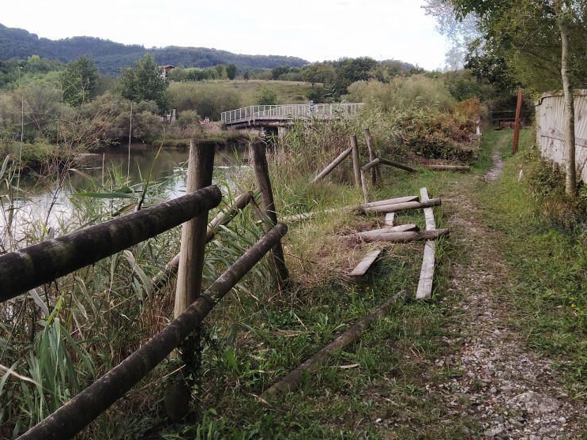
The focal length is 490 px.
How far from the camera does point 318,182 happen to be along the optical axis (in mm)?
10076

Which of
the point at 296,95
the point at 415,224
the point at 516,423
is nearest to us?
the point at 516,423

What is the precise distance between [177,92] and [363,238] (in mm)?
45808

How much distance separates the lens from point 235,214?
4.55m

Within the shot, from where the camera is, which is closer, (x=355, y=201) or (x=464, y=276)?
(x=464, y=276)

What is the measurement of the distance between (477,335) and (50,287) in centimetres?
341

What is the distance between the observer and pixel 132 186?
4.50m

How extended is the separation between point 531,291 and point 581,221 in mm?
1819

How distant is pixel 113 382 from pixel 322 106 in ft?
51.3

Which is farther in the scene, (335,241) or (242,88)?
(242,88)

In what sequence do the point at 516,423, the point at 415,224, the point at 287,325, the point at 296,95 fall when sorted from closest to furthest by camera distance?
the point at 516,423 < the point at 287,325 < the point at 415,224 < the point at 296,95

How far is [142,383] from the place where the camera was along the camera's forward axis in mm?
2999

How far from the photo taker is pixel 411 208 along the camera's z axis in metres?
8.28

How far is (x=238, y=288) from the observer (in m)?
4.55

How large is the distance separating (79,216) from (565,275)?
192 inches

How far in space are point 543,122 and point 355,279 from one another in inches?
341

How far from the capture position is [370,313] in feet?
14.7

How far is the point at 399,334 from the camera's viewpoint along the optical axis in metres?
4.23

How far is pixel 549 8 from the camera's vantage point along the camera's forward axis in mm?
7143

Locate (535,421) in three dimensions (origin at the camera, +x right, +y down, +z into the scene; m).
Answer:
(1.54, 1.28, 3.25)

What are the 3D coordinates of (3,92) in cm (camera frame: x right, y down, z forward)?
(-653, -286, 1071)

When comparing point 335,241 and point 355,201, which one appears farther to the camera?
point 355,201

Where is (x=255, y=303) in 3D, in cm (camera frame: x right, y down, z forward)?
(-35, 77, 455)
